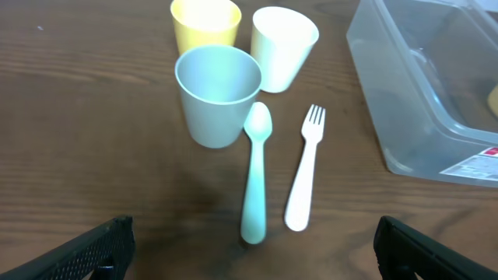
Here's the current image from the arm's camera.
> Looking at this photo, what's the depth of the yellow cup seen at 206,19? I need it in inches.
12.0 in from the camera.
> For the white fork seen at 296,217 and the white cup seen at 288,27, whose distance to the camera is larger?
The white cup is the more distant one.
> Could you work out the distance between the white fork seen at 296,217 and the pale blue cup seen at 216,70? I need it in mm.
Roughly 166 mm in a straight line.
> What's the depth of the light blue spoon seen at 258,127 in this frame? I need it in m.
Its depth is about 0.287 m.
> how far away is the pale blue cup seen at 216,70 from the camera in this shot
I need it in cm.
It's about 25.8 cm away.
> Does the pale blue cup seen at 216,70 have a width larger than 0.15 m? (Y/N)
N.
